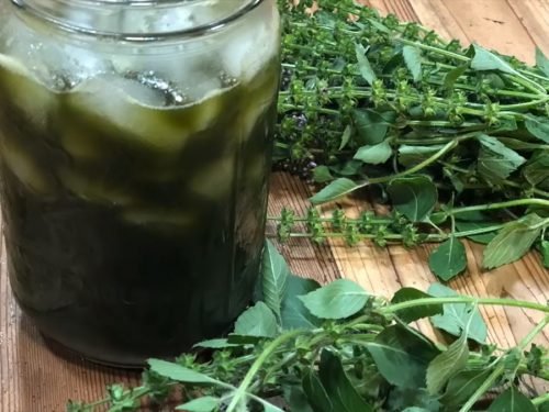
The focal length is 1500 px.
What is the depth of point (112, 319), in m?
0.495
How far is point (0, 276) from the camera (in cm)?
55.0
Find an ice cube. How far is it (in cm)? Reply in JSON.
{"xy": [130, 114], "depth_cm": 45.5}
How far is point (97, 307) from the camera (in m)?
0.494
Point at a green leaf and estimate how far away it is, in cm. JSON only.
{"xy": [273, 278], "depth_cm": 51.5}
